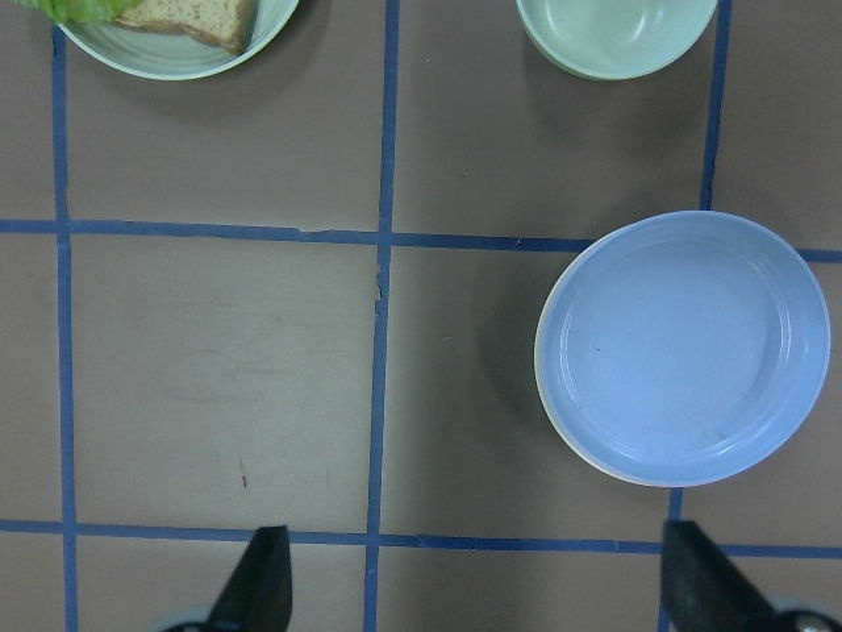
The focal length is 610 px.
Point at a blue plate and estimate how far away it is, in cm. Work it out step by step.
Pixel: (682, 341)
Opposite edges: (682, 212), (682, 485)
Size in the image = 485 − 212 = 273 px
Real size ≈ 20.7 cm
Distance from the camera = focal length × real size ÷ size in the image = 610 × 20.7 ÷ 273 = 46.3 cm
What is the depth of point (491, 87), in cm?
45.5
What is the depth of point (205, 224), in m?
0.47
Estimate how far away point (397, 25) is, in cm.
44.9
